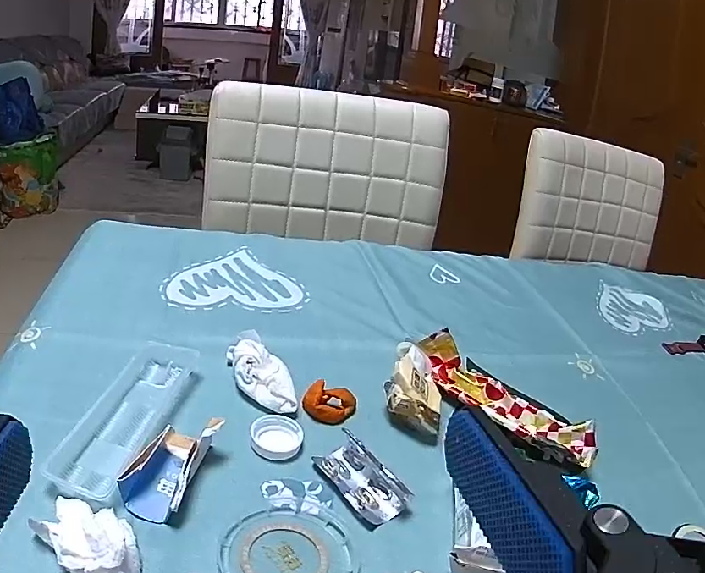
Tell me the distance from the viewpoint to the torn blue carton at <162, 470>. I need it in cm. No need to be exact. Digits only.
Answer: 34
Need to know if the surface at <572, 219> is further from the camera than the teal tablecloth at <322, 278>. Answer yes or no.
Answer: Yes.
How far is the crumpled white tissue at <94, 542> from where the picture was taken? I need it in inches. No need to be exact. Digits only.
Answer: 10
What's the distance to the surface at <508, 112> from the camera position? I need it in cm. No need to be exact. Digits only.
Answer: 214
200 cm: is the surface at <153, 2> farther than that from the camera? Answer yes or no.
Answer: Yes.
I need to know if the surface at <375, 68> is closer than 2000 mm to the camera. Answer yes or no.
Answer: No.
